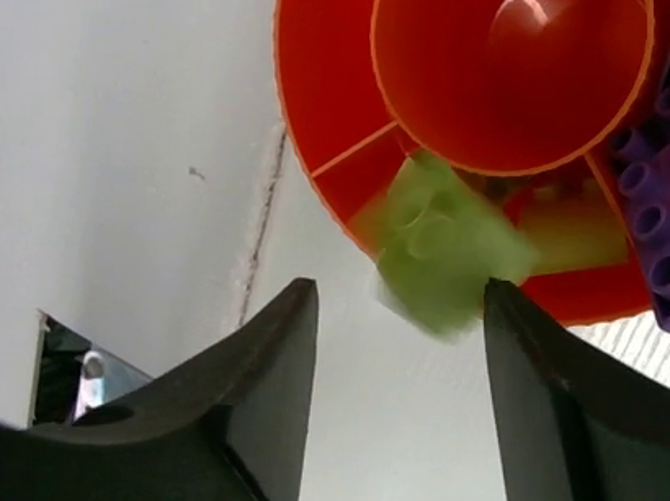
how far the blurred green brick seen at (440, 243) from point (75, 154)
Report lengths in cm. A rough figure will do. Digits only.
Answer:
27
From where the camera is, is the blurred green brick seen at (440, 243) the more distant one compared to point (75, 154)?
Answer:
no
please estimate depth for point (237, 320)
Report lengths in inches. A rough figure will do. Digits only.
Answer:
13
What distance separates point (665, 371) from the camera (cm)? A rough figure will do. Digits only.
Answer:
24
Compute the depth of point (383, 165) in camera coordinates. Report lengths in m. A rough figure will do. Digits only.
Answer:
0.20
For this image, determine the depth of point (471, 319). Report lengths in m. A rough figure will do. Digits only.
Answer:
0.16
